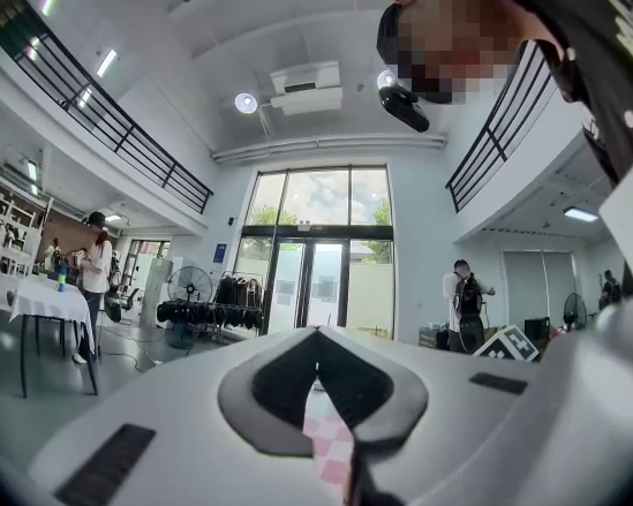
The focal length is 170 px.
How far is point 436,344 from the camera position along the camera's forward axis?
1804 millimetres

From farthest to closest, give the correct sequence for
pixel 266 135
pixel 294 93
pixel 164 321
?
pixel 266 135 > pixel 294 93 > pixel 164 321

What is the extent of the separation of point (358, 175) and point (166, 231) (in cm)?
562.1

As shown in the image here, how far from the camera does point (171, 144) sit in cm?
275.4

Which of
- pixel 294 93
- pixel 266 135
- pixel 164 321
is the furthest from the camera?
pixel 266 135

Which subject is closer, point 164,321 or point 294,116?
point 164,321

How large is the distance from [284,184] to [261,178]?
86.1 cm

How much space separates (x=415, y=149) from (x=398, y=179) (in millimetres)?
1112

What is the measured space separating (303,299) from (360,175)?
3.151 metres

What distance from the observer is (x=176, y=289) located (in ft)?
9.885

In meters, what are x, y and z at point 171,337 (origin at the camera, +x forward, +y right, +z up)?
(2.591, -2.779, -1.678)

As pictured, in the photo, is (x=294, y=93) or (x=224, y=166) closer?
(x=294, y=93)

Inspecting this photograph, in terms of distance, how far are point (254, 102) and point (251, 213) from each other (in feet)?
8.654

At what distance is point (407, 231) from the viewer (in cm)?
311.9

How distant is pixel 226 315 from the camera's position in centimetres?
221.4

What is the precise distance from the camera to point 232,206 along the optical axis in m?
3.985

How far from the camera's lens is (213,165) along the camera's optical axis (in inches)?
165.37

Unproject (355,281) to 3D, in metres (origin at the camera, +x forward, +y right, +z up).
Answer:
(3.321, 0.762, -0.567)

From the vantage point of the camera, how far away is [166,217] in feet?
9.447

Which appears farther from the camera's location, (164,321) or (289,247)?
(289,247)

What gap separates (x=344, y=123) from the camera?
3.838 m

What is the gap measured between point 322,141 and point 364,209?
1.909 m

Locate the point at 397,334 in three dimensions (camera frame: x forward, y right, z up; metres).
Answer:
(2.695, 1.376, -1.417)
